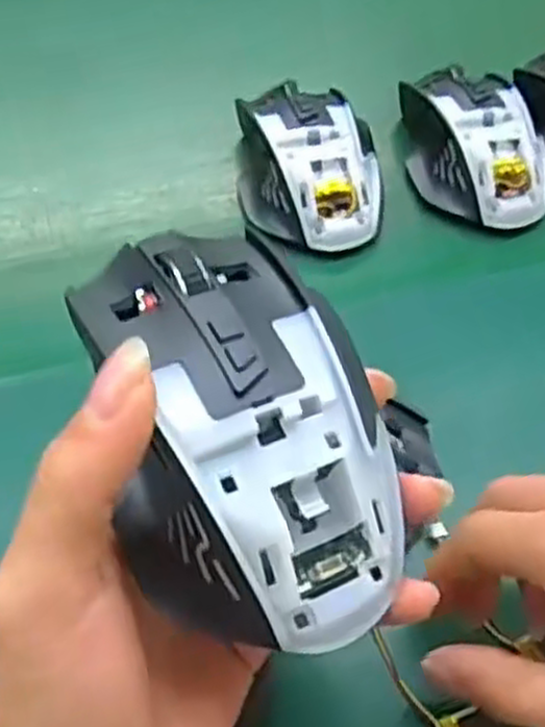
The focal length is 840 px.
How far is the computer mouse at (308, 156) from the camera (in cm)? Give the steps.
Endpoints: (295, 82), (296, 246)
Real size ≈ 8.5 cm
Apparent size = √((296 - 295)² + (246 - 82)²) = 164 px
Depth = focal length × real size / apparent size = 840 × 8.5 / 164 = 43.5 cm
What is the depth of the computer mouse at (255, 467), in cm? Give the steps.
Endpoints: (203, 236), (291, 654)
Real size ≈ 11.0 cm
Apparent size = √((291 - 203)² + (654 - 236)²) = 427 px
Depth = focal length × real size / apparent size = 840 × 11.0 / 427 = 21.6 cm
